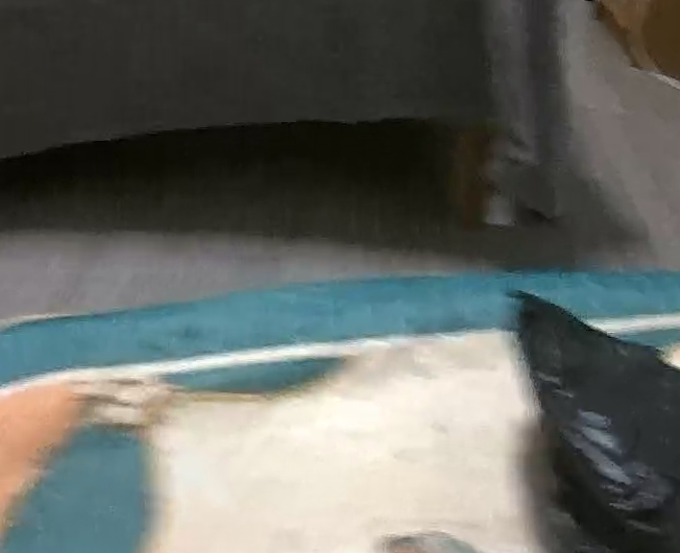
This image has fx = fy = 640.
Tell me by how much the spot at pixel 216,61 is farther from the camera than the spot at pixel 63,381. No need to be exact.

414 millimeters

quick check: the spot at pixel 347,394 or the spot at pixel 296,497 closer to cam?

the spot at pixel 296,497

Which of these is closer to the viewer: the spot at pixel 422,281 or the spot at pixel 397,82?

the spot at pixel 422,281

